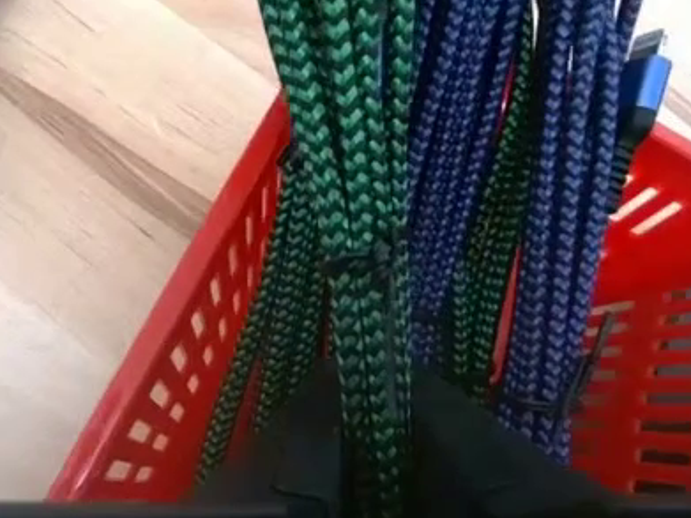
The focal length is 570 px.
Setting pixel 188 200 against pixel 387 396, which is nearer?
pixel 387 396

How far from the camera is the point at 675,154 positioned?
0.136 meters

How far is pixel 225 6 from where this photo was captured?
0.177 meters

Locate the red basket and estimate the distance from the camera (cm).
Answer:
(672,335), 14.9 cm

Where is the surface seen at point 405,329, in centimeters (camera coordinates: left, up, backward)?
(-0.8, -1.0, -8.2)

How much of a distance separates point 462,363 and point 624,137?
51mm

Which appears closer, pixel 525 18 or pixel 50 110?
pixel 525 18

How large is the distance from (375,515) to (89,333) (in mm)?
90

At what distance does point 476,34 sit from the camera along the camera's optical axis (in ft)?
0.310

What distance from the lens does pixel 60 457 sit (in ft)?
0.419

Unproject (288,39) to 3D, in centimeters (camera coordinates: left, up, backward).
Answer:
(0.7, 2.8, -7.5)

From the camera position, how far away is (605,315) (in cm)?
17.1

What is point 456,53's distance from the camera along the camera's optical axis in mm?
93

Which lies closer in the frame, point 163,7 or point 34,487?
point 34,487

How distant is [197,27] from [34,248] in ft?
0.266

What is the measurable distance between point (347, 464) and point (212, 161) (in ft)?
0.347

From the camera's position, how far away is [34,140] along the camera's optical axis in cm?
14.8

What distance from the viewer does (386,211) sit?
0.079 metres
